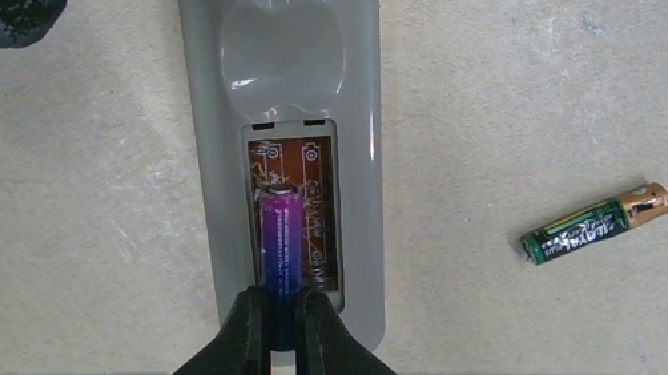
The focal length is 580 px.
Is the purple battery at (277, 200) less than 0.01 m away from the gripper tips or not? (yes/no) No
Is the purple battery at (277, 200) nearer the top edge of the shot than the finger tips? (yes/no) Yes
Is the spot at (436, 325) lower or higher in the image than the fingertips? Lower
